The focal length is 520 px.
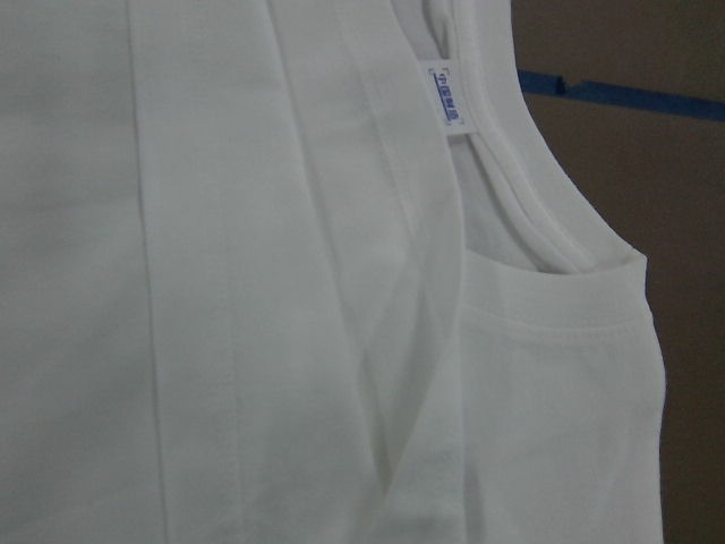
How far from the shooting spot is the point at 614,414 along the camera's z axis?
0.194 m

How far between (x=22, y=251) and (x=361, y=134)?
0.114m

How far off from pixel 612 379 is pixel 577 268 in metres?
0.044

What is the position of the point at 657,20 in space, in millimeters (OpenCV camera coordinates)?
(140, -119, 250)

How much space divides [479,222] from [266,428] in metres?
0.105

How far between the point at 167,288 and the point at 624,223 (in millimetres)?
180

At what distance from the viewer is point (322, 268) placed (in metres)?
0.173

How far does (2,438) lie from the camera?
14.1 centimetres

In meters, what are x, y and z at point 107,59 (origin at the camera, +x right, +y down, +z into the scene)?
(-0.084, -0.069, 0.170)

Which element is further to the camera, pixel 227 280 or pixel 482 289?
pixel 482 289

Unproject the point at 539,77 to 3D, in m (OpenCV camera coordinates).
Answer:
(0.075, -0.082, 0.222)

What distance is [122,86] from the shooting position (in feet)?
0.557

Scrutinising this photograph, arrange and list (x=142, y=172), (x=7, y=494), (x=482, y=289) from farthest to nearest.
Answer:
(x=482, y=289) > (x=142, y=172) > (x=7, y=494)

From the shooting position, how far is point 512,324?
19.0 cm

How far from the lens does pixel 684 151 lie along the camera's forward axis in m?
0.236

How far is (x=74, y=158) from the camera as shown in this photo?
161 mm

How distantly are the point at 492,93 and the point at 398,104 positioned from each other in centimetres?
4.3

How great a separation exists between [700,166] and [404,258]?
0.155 m

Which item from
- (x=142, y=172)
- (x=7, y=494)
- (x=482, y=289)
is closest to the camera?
(x=7, y=494)

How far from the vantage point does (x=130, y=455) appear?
0.485ft

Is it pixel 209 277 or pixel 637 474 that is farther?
pixel 637 474

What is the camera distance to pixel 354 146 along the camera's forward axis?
0.615ft

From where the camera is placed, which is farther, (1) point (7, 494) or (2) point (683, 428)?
(2) point (683, 428)
